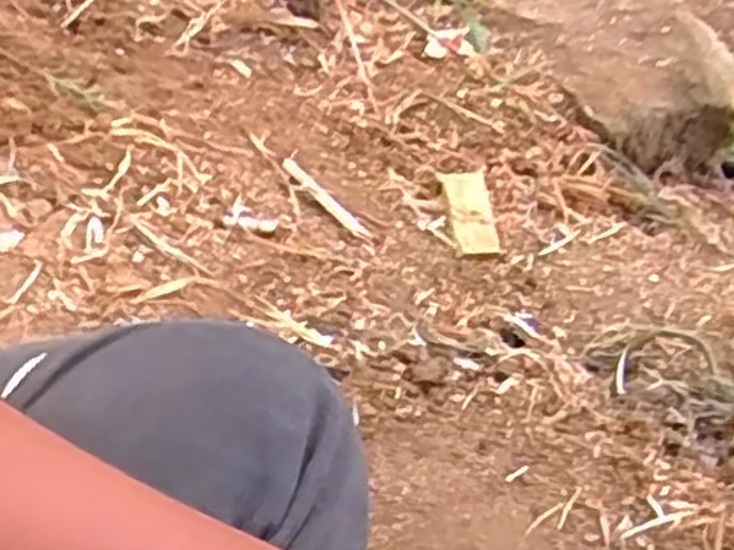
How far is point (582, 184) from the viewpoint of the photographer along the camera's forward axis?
85.9 centimetres

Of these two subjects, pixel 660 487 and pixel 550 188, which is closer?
pixel 660 487

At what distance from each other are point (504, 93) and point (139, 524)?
0.703m

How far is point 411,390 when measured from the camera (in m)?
0.613

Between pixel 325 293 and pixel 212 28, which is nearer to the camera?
pixel 325 293

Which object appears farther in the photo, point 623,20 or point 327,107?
point 623,20

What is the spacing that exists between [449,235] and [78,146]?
295 millimetres

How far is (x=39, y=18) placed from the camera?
0.816 metres

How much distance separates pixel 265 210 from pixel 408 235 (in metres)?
0.119

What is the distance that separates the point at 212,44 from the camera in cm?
85.4

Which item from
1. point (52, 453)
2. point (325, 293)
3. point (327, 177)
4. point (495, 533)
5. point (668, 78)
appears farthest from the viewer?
point (668, 78)

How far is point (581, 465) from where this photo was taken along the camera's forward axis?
593 millimetres

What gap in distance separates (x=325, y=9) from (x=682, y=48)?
36.6 cm

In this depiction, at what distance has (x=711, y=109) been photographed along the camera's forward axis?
3.049ft

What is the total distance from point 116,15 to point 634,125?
485 mm

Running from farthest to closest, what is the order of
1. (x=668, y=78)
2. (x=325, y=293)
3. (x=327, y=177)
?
(x=668, y=78)
(x=327, y=177)
(x=325, y=293)

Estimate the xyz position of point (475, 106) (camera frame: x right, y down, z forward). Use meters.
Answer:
(0.103, -0.160, 0.888)

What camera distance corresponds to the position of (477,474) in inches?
22.69

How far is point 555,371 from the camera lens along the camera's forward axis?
26.05 inches

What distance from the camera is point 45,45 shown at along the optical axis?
0.796m

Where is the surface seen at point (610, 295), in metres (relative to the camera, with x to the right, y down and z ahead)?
(0.197, 0.017, 0.752)

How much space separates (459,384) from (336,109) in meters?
0.324

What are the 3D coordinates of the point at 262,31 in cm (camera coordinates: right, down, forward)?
(-9.6, -22.5, 87.3)
